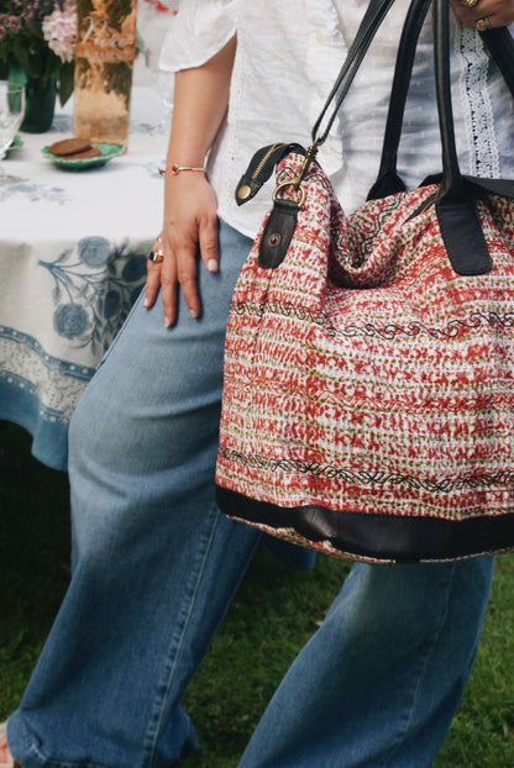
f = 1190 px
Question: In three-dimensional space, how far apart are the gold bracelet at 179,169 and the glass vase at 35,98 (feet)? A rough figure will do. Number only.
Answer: 2

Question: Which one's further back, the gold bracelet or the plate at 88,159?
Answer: plate

